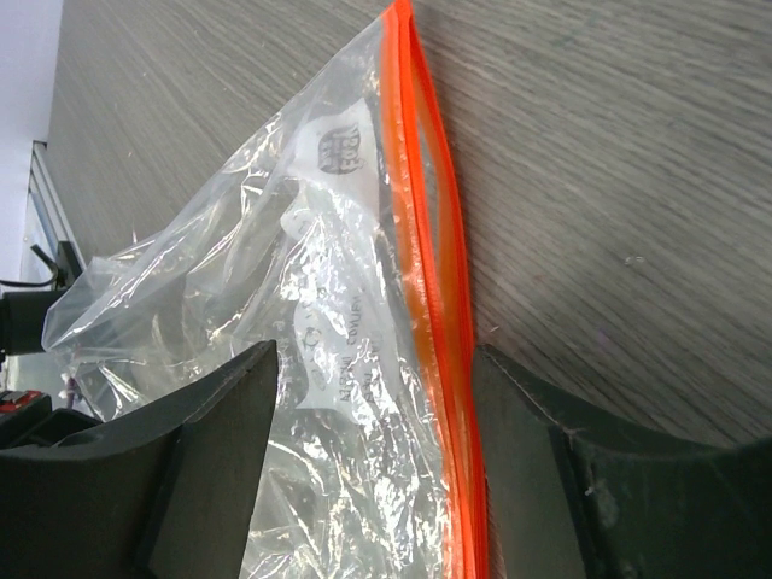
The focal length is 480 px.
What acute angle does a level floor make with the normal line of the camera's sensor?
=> 47°
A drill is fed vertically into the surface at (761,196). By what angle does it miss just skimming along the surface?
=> 90°
